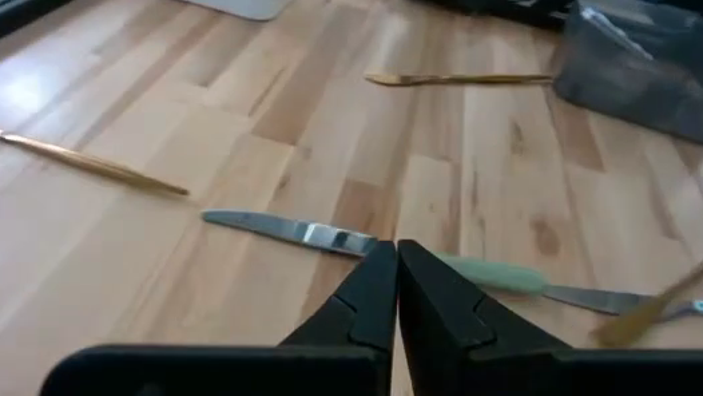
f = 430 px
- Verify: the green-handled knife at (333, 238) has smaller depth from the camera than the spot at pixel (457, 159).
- Yes
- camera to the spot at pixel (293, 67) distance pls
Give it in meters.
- 0.418 meters
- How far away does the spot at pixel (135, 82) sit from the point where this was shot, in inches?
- 14.2 inches
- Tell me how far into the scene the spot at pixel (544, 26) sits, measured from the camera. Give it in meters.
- 0.592 meters
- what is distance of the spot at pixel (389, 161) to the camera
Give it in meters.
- 0.344 meters
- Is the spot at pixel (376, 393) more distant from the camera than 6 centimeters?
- No
